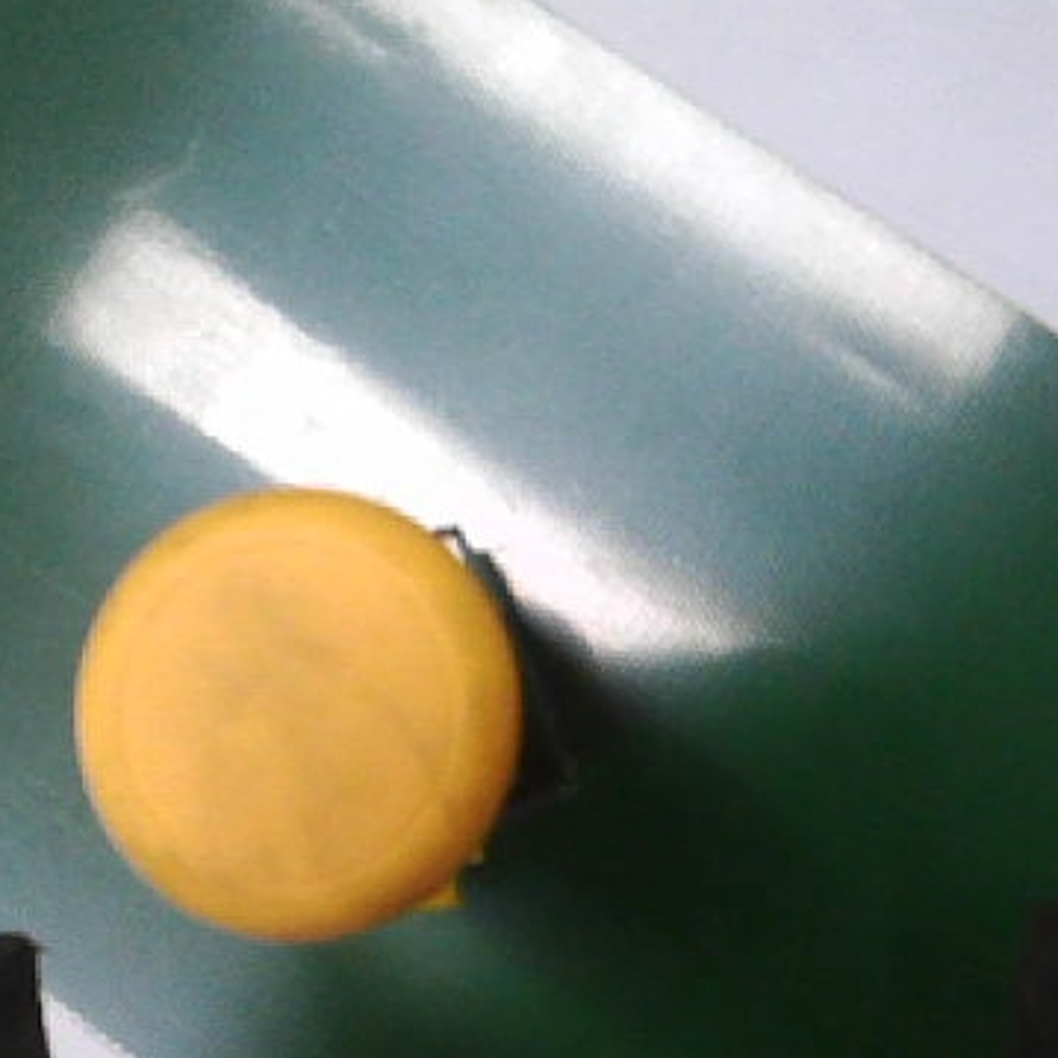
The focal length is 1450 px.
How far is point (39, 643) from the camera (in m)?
0.199
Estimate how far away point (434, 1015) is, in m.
0.192
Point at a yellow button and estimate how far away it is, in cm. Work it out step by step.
Location: (299, 670)
Edge pixels: (299, 490), (299, 938)
Span in pixels = 938 - 490 = 448 px
Real span ≈ 3.5 cm
Distance = focal length * real span / span in pixels = 1450 * 3.5 / 448 = 11.3 cm
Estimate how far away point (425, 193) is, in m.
0.196
